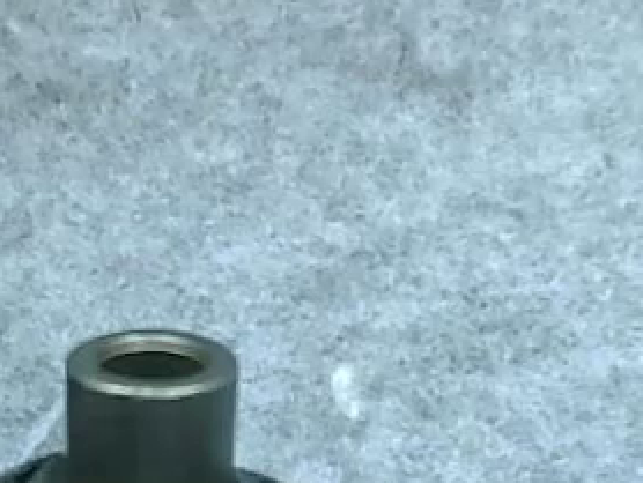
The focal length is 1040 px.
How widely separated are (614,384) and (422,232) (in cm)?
4.2

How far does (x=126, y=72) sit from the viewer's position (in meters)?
0.199

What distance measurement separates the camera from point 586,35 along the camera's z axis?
205 mm

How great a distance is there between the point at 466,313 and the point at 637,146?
4.5 cm

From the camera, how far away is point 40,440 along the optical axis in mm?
178

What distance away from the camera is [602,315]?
0.191m

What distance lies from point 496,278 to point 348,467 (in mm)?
43

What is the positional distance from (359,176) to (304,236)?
0.051 feet

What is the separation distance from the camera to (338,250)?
191mm

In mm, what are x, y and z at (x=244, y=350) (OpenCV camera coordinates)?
(-14, 19, 185)

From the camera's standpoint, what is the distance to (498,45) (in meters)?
0.204

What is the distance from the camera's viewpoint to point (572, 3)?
20.7cm

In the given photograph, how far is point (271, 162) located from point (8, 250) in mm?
52

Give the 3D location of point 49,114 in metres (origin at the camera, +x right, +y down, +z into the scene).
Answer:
(-0.052, -0.024, 0.195)

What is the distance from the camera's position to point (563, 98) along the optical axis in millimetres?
201

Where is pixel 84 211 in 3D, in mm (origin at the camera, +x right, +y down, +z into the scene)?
(-44, -6, 190)

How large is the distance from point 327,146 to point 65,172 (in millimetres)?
49

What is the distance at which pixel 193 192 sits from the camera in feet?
0.632
